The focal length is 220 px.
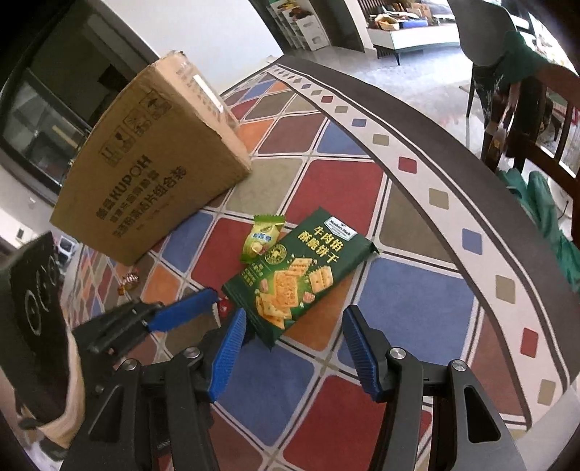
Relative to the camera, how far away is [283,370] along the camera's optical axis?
0.410 feet

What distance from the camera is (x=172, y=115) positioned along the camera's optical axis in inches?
5.30

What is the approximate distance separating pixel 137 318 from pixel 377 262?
166 millimetres

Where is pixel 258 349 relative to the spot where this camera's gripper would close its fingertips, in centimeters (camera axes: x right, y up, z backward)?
(-2.4, -3.0, -0.9)

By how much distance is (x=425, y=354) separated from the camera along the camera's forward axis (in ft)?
0.306

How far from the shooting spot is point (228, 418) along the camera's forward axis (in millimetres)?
122

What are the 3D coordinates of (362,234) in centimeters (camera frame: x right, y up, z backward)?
(4.6, 1.0, -14.2)

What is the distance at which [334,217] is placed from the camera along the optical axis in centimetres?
14.1

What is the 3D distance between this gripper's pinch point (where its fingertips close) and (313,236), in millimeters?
46

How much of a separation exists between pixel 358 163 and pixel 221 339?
159 mm

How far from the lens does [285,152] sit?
0.694 feet

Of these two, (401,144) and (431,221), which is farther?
(401,144)

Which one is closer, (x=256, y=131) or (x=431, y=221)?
(x=431, y=221)

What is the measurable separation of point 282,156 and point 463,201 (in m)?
0.168

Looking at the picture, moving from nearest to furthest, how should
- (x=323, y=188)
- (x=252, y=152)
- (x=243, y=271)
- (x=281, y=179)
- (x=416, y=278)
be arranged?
(x=416, y=278), (x=243, y=271), (x=323, y=188), (x=281, y=179), (x=252, y=152)

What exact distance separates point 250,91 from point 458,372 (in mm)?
487

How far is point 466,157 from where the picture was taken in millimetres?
124

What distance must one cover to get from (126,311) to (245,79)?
1.840 ft

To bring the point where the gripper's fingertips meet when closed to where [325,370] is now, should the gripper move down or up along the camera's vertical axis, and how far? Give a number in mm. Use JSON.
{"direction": "down", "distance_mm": 33}

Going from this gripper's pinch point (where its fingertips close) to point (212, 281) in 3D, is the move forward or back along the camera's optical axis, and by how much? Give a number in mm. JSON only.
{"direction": "forward", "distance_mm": 52}

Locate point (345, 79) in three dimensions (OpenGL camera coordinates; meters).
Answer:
(0.072, 0.232, -0.233)

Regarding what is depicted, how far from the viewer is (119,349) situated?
10.5 centimetres

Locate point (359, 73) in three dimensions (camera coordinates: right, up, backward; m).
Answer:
(0.628, 1.662, -1.546)

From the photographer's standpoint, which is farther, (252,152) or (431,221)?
(252,152)

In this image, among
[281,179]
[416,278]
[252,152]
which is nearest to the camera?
[416,278]

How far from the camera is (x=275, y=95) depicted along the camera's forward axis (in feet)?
0.959

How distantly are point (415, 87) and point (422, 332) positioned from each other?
75.03 inches
